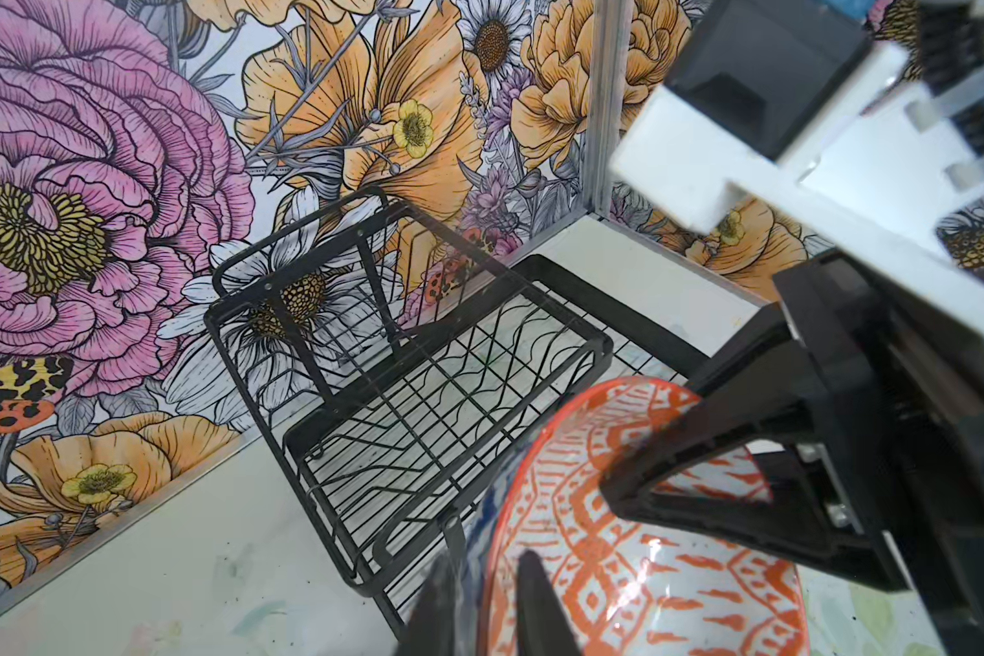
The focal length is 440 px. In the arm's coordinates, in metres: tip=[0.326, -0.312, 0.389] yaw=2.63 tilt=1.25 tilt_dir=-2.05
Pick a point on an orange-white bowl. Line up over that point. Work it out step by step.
Orange-white bowl: at (655, 616)
Going straight down, the gripper lands: below the picture
Error right in the picture ≈ 0.053 m
Error up in the picture ≈ 0.010 m
Picture right, in the arm's axes = (cos(yaw), sin(yaw)) = (cos(2.63), sin(2.63)) = (-0.872, 0.490)
Picture up, in the arm's axes = (-sin(yaw), cos(yaw)) = (-0.490, -0.872)
Move = error right × picture right + error up × picture up = 0.053 × (-0.872, 0.490) + 0.010 × (-0.490, -0.872) = (-0.051, 0.017) m
New position = tip + move = (0.326, -0.312) + (-0.051, 0.017) = (0.275, -0.295) m
Length of the move = √((-0.051)² + 0.017²) = 0.054 m
Lined up to begin with (within 0.02 m)? 0.054 ≥ 0.02, so no
